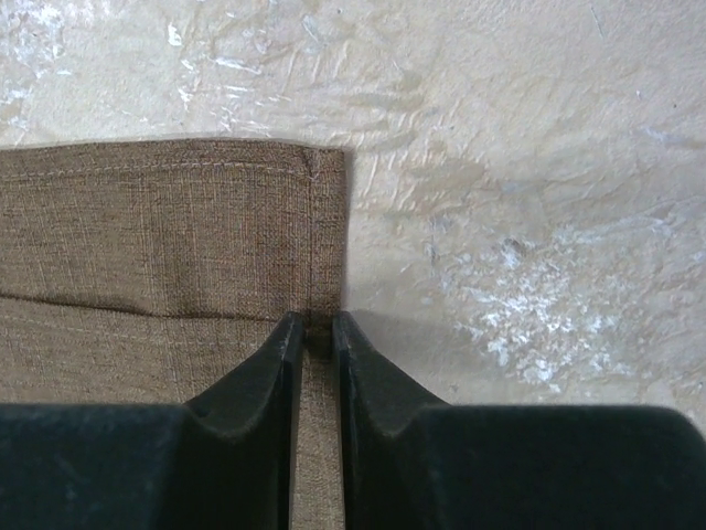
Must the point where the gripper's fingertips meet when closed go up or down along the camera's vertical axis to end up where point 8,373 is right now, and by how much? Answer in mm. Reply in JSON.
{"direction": "down", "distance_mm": 23}

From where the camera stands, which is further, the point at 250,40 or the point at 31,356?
the point at 31,356

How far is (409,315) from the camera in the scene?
5.95 inches

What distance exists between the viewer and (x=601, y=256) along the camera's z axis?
141 mm

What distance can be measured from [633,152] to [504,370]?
7.2 cm

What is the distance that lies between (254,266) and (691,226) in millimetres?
125

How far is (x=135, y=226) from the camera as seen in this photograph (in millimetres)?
149

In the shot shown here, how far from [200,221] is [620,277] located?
126mm

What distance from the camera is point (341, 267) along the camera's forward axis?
0.483 ft

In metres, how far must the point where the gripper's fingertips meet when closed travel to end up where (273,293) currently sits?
0.017

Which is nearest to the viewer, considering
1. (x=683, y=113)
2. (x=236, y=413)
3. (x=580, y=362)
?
(x=236, y=413)

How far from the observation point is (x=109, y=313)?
15.8cm

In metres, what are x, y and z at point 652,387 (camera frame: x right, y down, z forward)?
(0.091, 0.037, 0.151)

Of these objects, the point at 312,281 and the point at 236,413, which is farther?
the point at 312,281

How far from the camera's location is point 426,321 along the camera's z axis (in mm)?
151

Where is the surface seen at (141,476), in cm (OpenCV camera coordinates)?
(-1.4, 1.4, 3.0)

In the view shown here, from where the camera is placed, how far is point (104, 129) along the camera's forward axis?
5.64 inches

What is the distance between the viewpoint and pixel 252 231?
0.146 metres

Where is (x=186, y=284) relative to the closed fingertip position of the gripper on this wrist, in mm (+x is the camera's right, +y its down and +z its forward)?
(-43, -11, 3)

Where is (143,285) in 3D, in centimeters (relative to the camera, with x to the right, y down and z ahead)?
(-6.9, 0.7, 15.4)

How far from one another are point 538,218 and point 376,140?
5.1 centimetres

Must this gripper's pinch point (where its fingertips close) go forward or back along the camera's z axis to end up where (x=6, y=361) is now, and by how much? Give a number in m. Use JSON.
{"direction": "forward", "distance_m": 0.019}

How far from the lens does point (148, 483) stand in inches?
1.19

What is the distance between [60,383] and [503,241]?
0.532 ft

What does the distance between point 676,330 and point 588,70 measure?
79 mm

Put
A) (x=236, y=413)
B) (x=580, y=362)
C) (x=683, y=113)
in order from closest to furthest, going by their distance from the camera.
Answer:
1. (x=236, y=413)
2. (x=683, y=113)
3. (x=580, y=362)

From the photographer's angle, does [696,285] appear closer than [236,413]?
No
